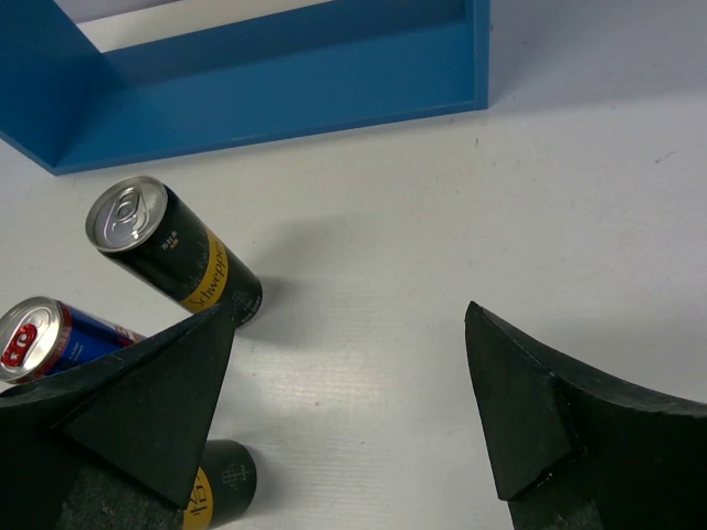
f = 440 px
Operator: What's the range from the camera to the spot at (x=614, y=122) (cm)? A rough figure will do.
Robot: 37 cm
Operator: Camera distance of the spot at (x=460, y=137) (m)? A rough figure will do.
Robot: 0.40 m
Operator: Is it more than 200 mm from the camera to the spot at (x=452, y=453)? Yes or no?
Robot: yes
